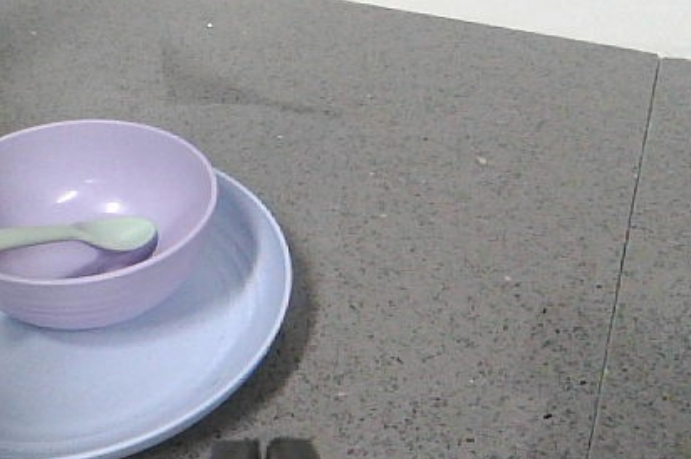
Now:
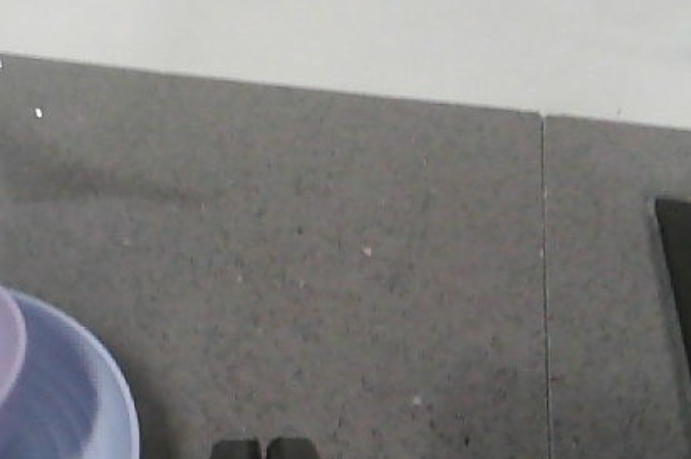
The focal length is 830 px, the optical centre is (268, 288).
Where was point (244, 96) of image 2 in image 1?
[387, 21]
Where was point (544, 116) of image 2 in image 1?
[661, 57]
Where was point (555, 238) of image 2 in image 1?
[651, 164]
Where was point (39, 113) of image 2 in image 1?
[210, 25]
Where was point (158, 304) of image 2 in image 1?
[304, 187]
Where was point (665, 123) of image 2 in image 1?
out of view
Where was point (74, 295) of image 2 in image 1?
[238, 174]
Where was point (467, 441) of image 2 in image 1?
[544, 311]
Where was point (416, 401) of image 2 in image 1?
[507, 278]
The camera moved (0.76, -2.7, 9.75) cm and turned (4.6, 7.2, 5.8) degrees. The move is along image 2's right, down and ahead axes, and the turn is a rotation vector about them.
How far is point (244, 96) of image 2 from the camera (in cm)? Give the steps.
Same point in image 1: (387, 21)
Lens distortion: small
Without the rotation = (387, 21) rotated by (-4.6, -7.2, -5.8) degrees = (257, 90)
Disparity in x = 257 - 244 = 13 px
Pixels from centre = 257 - 268 = -11 px
Depth = (focal length * move right - pixels from centre * move ahead) / disparity = (830 * 0.76 - (-11) * 9.75) / 13 = (630.8 - (-107.25)) / 13 = 738.05 / 13 = 56.8 cm
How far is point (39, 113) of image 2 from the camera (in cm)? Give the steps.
Same point in image 1: (210, 25)
Lens distortion: small
Without the rotation = (210, 25) rotated by (-4.6, -7.2, -5.8) degrees = (83, 105)
Disparity in x = 83 - 39 = 44 px
Pixels from centre = 83 - 268 = -185 px
Depth = (focal length * move right - pixels from centre * move ahead) / disparity = (830 * 0.76 - (-185) * 9.75) / 44 = (630.8 - (-1803.75)) / 44 = 2434.55 / 44 = 55.3 cm
